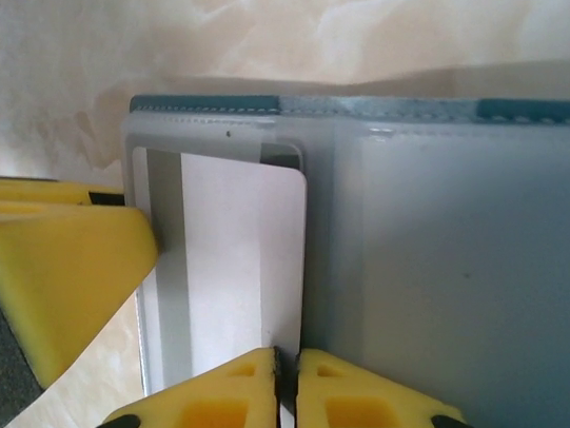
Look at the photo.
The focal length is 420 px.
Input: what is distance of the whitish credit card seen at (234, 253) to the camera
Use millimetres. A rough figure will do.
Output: 99mm
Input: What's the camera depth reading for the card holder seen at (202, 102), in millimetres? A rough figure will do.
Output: 107mm
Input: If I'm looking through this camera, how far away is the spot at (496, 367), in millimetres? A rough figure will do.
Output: 67mm
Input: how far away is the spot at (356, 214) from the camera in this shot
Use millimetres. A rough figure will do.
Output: 78mm
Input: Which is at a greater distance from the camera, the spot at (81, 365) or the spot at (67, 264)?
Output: the spot at (81, 365)
